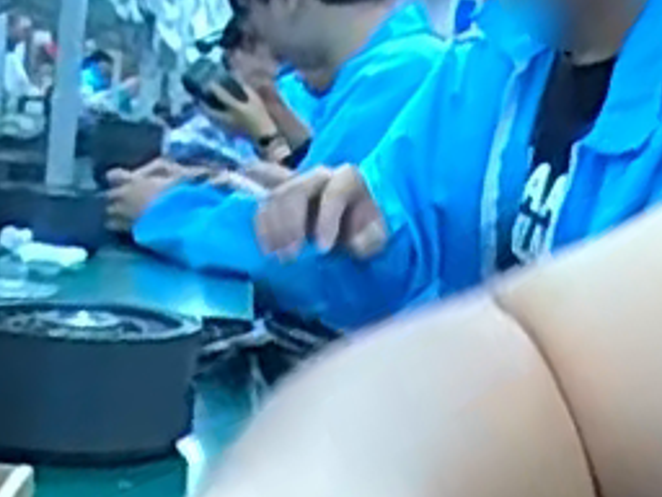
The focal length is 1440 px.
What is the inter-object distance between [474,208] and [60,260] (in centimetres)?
57.7

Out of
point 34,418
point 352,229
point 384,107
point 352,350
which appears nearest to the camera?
point 352,350

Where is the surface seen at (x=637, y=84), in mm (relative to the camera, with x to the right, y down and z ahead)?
(267, -143, 1238)

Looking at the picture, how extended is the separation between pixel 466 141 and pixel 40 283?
22.18 inches

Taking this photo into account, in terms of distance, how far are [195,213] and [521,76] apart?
631 mm

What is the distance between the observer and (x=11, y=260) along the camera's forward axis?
1.749 meters

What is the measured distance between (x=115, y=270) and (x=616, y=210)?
73.5 centimetres

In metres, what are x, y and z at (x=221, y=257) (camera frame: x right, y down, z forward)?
(-0.137, 0.011, 1.830)

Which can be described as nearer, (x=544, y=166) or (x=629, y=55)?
(x=629, y=55)

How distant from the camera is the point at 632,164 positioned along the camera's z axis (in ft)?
3.999

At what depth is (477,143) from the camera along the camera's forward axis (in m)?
1.477

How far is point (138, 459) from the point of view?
826 mm

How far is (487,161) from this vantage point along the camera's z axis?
1.473m

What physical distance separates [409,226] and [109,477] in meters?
0.703

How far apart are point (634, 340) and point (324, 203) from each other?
0.822m

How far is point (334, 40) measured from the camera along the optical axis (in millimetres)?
2097

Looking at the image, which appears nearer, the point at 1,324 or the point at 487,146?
the point at 1,324

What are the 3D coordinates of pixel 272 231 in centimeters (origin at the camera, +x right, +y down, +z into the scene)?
(-4.6, -1.3, 115.1)

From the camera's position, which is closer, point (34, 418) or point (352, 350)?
point (352, 350)

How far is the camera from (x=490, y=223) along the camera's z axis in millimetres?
1479

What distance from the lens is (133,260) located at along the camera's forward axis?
5.983 ft

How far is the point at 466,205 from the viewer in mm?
1486

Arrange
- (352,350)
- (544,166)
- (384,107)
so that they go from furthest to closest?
(384,107) → (544,166) → (352,350)
